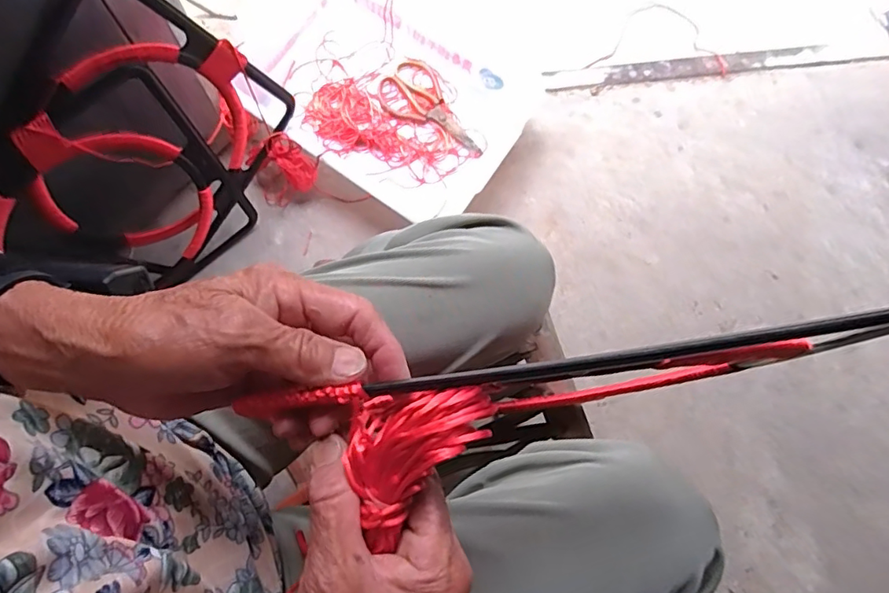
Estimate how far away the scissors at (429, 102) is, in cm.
85.9
